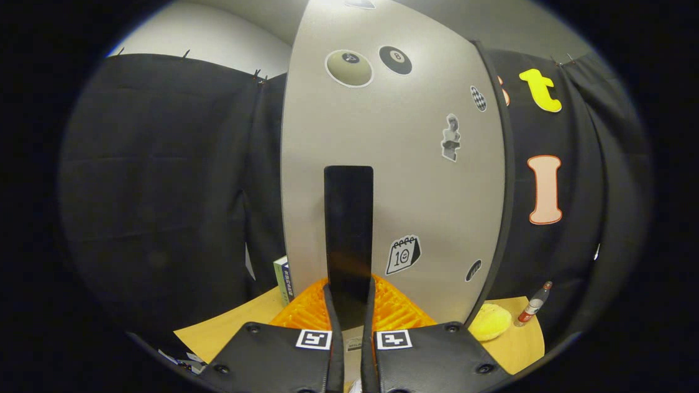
- pixel (240, 115) z distance from camera: 101.8 centimetres
- pixel (226, 280) distance from lens: 91.7 centimetres
- more distant of pixel (243, 248) / pixel (199, 179): pixel (243, 248)
- pixel (265, 266) distance from lens: 104.0 centimetres
